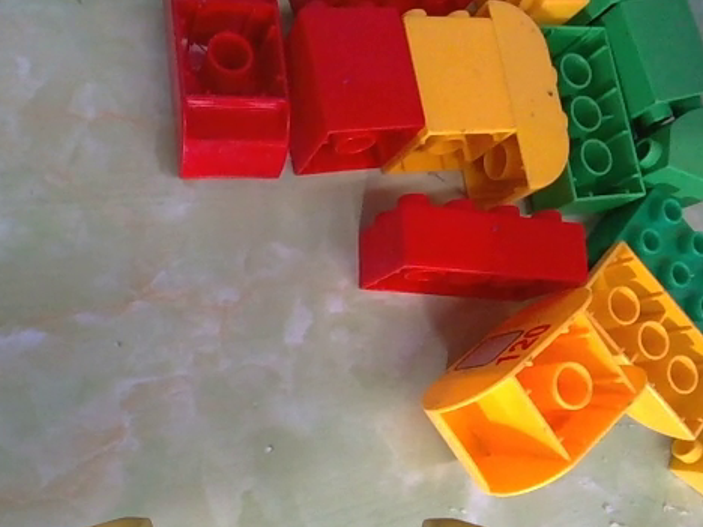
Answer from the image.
Operator: The long red lego seen at 461,251: how long?
A: 3.9 in
B: 7.9 in
C: 2.7 in
D: 5.5 in
Robot: C
Operator: To grasp the orange lego seen at 535,395, what opening width is needed?
A: 5.8 in
B: 2.1 in
C: 3.4 in
Robot: B
Operator: How far from the long red lego seen at 461,251 is the orange lego seen at 535,395?
A: 1.8 in
B: 5.3 in
C: 3.1 in
D: 9.1 in
Robot: A
